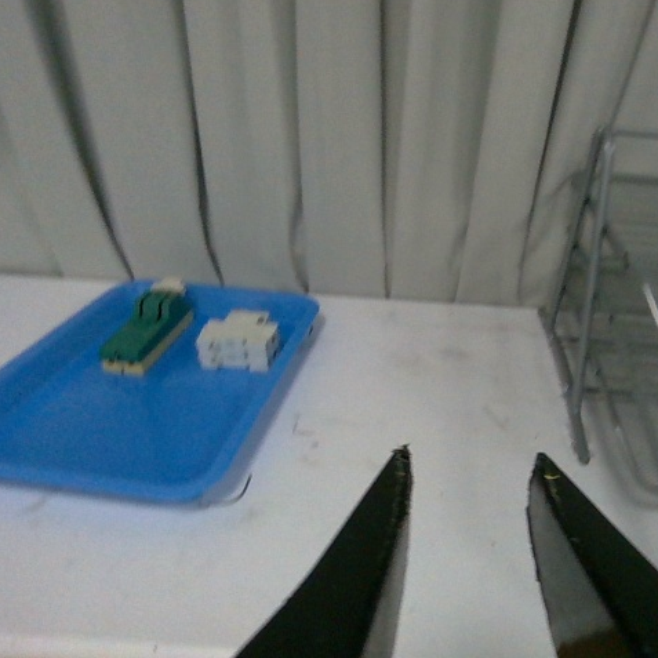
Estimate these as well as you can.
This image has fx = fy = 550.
The real-world width of the white block is close to 8 cm.
